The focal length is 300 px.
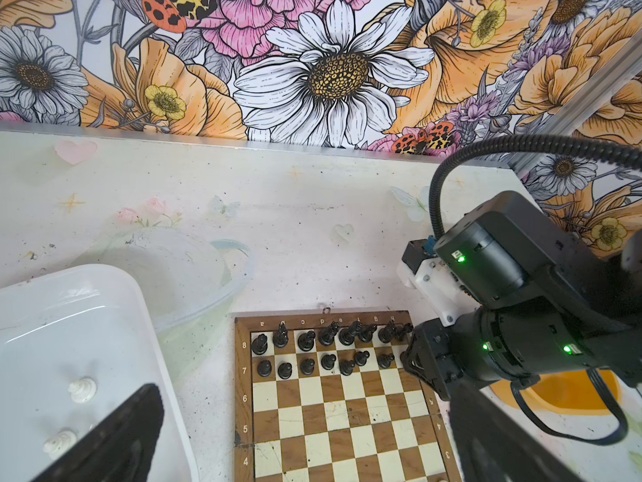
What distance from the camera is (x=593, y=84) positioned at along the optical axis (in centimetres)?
64.0

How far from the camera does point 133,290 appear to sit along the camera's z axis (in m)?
0.284

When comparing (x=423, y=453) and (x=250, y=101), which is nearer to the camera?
(x=423, y=453)

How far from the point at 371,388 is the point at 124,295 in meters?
0.291

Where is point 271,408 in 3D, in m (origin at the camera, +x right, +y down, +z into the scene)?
(-0.053, 0.163, 0.313)

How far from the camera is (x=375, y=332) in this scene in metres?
0.398

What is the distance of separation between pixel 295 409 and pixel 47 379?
24.3cm

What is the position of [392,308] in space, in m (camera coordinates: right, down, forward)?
(0.104, 0.091, 0.444)

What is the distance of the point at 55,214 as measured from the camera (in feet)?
1.197

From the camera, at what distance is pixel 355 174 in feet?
1.897

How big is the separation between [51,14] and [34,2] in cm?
1.7

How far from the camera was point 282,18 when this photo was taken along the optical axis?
1.356 ft

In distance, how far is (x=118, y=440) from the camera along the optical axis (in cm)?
7.4

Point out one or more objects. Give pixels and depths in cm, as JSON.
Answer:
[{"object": "white tray", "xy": [33, 289], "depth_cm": 26.7}]

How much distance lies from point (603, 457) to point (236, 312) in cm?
51.9

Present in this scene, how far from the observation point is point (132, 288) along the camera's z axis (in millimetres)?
285

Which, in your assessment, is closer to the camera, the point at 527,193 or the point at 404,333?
the point at 404,333
